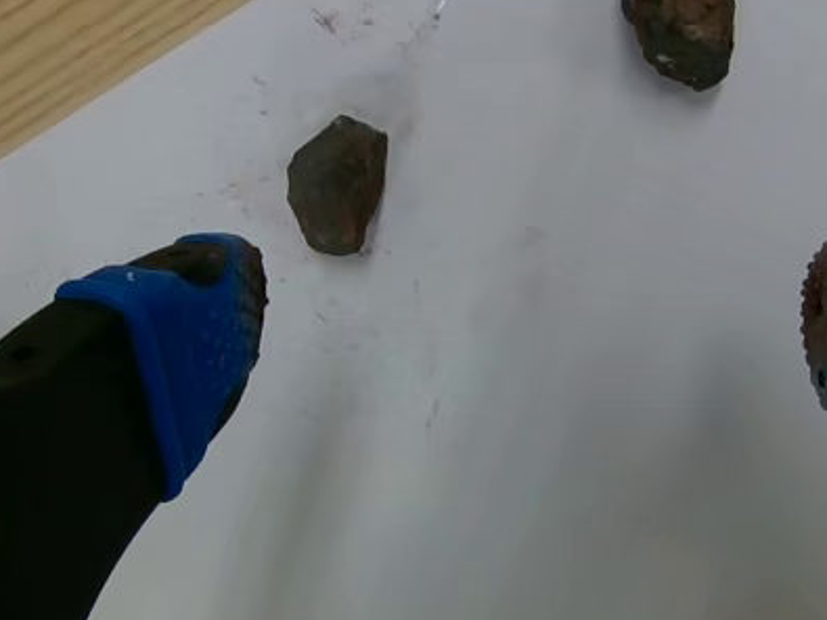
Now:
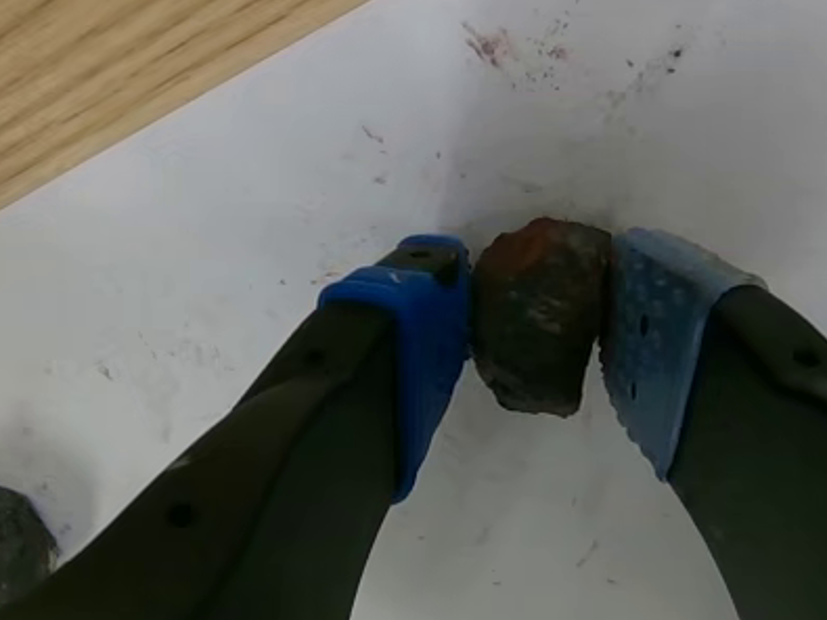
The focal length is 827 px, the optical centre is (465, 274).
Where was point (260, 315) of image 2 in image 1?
[184, 221]
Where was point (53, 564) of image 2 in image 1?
hidden
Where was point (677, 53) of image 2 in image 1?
[437, 17]
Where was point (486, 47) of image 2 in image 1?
[326, 21]
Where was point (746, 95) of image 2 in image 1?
[481, 40]
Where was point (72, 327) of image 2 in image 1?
[47, 244]
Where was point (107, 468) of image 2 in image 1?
hidden
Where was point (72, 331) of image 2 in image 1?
[47, 247]
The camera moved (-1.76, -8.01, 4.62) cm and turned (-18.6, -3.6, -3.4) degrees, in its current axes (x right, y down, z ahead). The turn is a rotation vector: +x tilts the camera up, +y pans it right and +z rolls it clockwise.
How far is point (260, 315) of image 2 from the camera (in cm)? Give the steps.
Same point in image 1: (184, 221)
Lens distortion: small
Without the rotation = (184, 221) rotated by (18.6, 3.6, 3.4) degrees = (233, -77)
Parallax in y = -77 - 315 = -392 px
Pixels from centre = -77 - 274 = -351 px
Depth = (focal length * move down - pixels from centre * move ahead) / parallax = (827 * (-8.01) - (-351) * 4.62) / (-392) = (-6624.27 - (-1621.62)) / (-392) = -5002.65 / (-392) = 12.8 cm
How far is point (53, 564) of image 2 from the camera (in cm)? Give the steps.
Same point in image 1: hidden, so can't triangulate
Depth by eye ≈ 15.5 cm
